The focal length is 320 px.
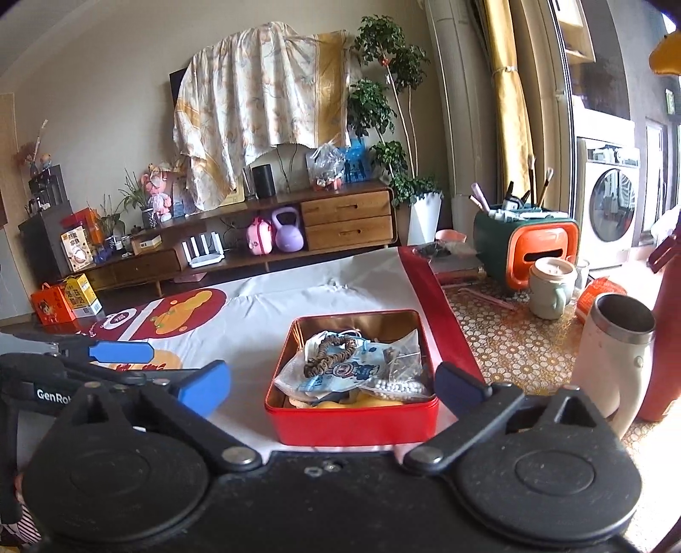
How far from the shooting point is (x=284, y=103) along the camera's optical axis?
1.629 metres

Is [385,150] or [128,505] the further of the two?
[385,150]

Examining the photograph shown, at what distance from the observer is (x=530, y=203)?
53.0 centimetres

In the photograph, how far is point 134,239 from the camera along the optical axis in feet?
5.855

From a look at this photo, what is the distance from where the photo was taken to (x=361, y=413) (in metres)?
0.286

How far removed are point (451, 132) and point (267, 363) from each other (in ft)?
5.453

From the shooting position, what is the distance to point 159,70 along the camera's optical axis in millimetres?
1541

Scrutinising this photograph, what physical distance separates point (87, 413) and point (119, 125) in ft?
8.315

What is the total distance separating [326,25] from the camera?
1453mm

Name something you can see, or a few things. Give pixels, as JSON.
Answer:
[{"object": "clear plastic pouch", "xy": [396, 357]}]

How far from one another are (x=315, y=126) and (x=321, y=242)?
718 mm

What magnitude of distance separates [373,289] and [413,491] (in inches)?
22.15

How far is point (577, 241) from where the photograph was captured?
1.539 ft

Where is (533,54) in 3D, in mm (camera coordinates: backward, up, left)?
(-1009, 1177, -997)

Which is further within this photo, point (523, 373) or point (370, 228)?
point (370, 228)

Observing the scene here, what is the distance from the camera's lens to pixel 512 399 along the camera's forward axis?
7.3 centimetres

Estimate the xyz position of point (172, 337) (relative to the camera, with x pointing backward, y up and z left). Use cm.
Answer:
(-57.8, -9.5, 32.8)

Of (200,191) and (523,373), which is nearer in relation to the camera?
(523,373)
